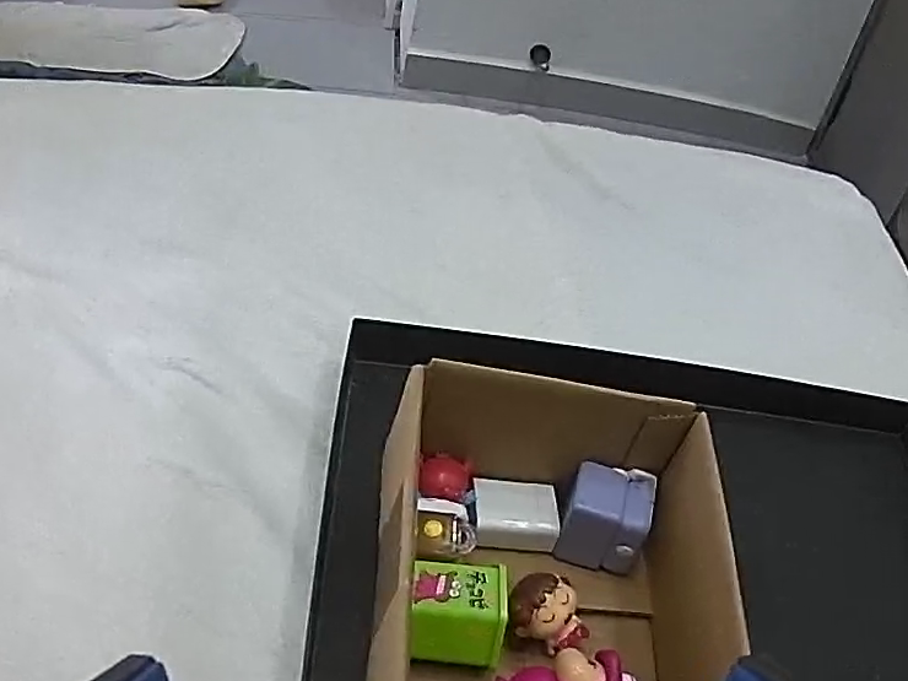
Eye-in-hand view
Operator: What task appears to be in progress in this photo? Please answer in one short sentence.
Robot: Small toys and other objects appear to be being placed into or taken out of a box.
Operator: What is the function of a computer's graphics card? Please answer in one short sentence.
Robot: It processes and renders images for output to a display.
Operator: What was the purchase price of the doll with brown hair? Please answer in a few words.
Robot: The photo cannot tell.
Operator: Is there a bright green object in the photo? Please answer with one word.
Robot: Yes
Operator: What's the lilac box seen at (607, 514)'s width? Roughly is fine.
Robot: 42 mm
